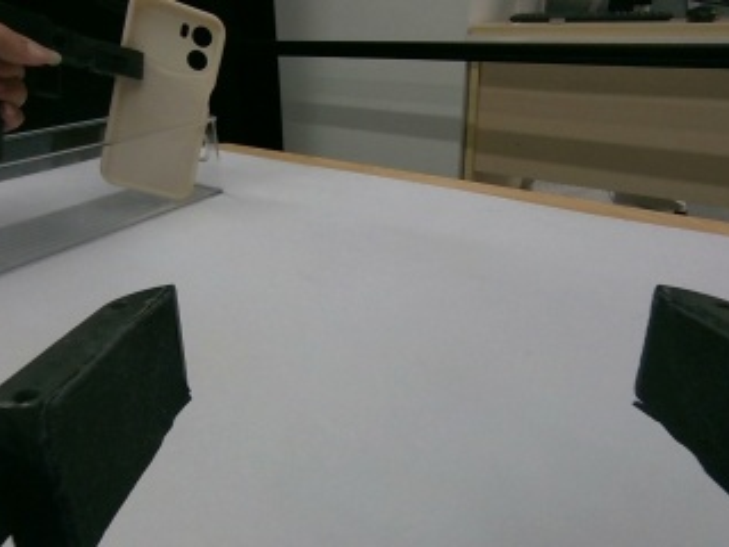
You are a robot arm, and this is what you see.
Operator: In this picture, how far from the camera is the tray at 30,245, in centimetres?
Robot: 36.0 centimetres.
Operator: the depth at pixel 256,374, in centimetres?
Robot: 24.5 centimetres.
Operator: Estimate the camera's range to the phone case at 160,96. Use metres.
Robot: 0.435 metres.
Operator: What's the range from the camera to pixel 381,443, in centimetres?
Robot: 20.4 centimetres.
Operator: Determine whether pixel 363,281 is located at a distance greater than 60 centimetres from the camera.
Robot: Nope.
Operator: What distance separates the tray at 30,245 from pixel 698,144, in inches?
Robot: 55.6 inches.
